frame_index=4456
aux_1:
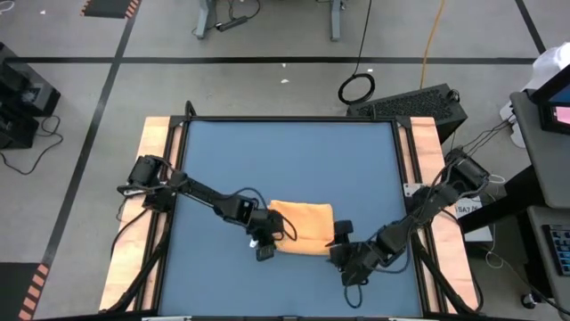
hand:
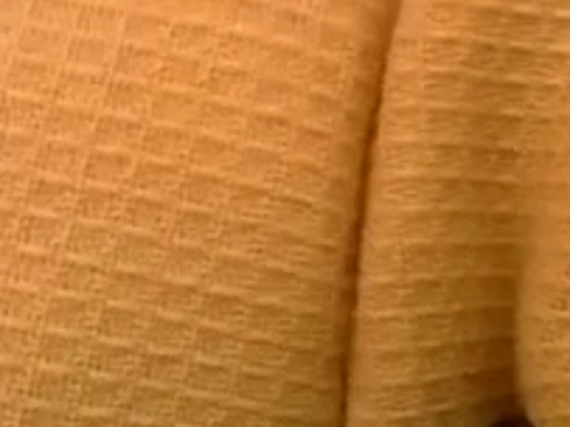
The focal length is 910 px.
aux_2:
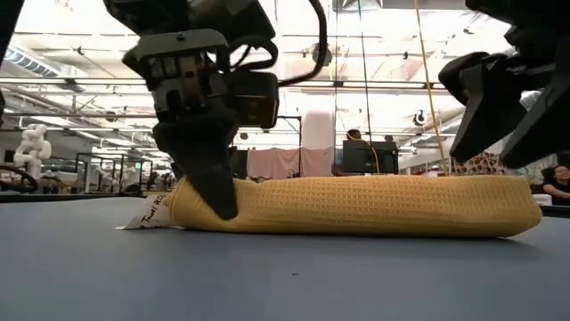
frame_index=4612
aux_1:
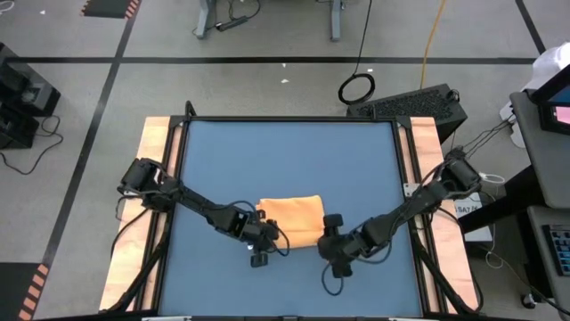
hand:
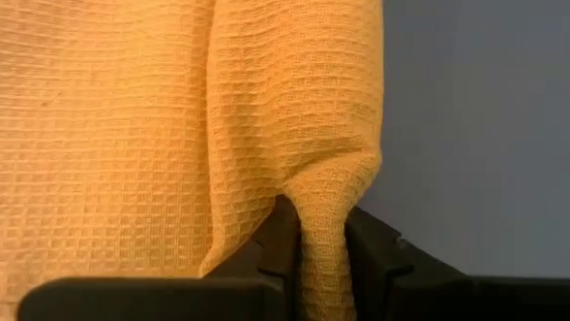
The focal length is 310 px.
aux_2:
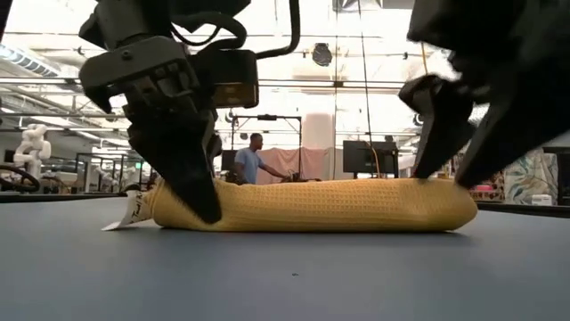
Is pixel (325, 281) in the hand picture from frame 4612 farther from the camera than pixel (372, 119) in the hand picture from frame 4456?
No.

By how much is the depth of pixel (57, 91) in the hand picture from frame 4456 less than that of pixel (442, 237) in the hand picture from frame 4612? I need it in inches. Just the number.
0.9

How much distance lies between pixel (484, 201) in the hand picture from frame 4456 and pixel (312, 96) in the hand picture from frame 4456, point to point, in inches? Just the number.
0.8

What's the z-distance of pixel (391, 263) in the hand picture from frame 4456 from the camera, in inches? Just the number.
3.7

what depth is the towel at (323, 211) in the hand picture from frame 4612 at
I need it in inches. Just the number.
3.3

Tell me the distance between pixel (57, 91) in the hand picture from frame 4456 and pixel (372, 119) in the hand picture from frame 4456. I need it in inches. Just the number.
1.2

